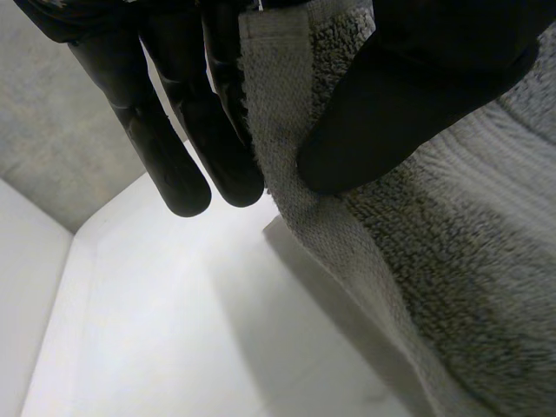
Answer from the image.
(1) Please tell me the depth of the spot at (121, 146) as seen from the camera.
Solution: 59.7 cm.
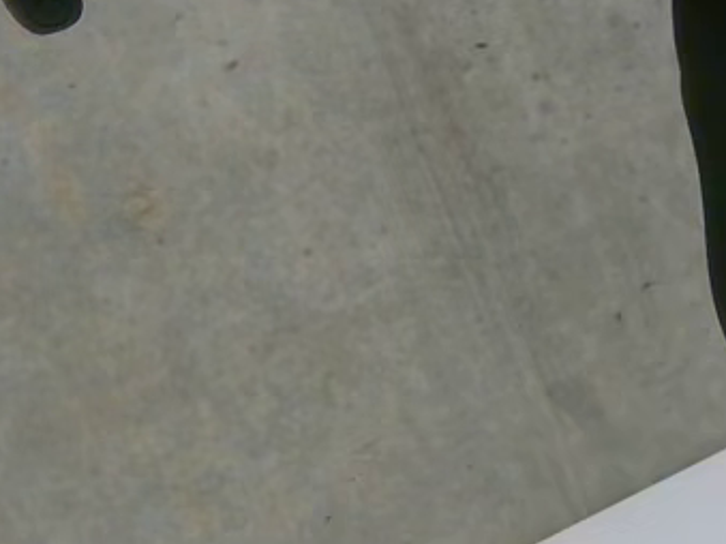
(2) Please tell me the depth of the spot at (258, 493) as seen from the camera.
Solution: 72.5 cm.
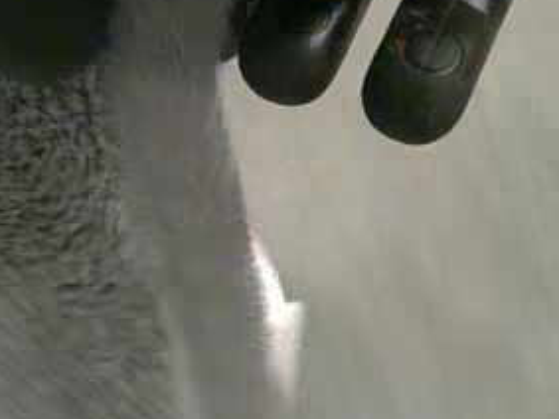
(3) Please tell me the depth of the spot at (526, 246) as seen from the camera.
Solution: 69.1 cm.
